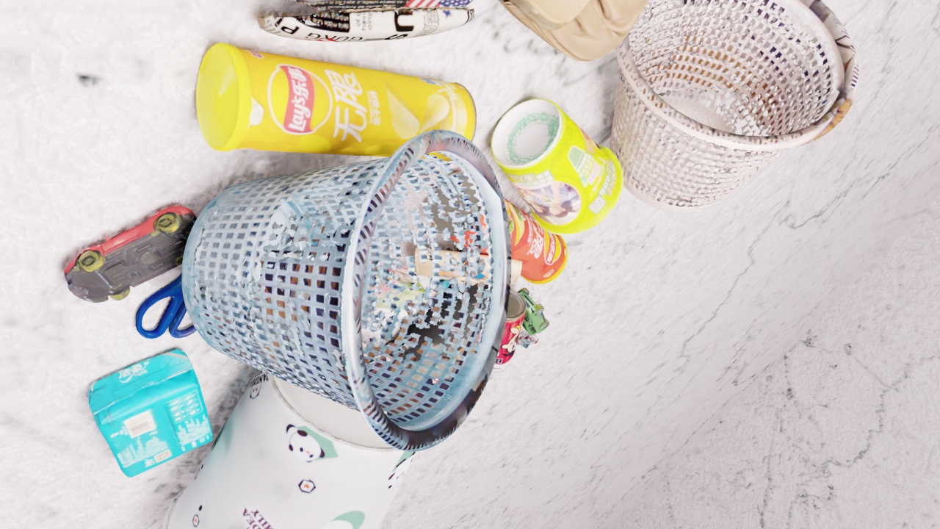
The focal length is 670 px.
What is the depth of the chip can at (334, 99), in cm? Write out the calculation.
Edge pixels: (194, 92), (472, 140)
True span parallel to the image plane ≈ 21.8 cm
Span in pixels = √((472 − 194)² + (140 − 92)²) = 282 px
Distance from the camera = focal length × true span ÷ span in pixels = 670 × 21.8 ÷ 282 = 51.8 cm
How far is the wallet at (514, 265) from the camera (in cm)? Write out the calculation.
Edge pixels: (415, 259), (521, 272)
True span parallel to the image plane ≈ 11.9 cm
Span in pixels = √((521 − 415)² + (272 − 259)²) = 107 px
Distance from the camera = focal length × true span ÷ span in pixels = 670 × 11.9 ÷ 107 = 74.5 cm
